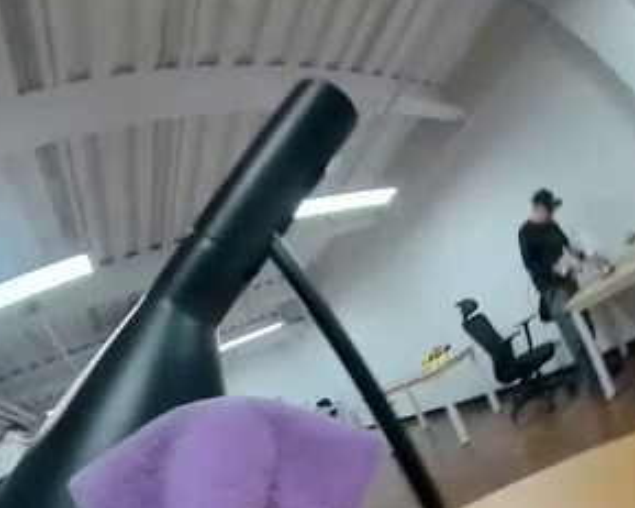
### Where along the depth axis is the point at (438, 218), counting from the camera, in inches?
Around 153 inches

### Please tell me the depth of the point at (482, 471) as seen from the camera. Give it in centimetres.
Around 198 centimetres

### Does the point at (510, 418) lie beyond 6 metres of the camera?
No

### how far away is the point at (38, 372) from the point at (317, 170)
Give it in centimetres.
Around 466 centimetres

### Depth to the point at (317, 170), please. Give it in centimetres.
Around 20 centimetres

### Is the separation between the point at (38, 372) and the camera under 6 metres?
Yes

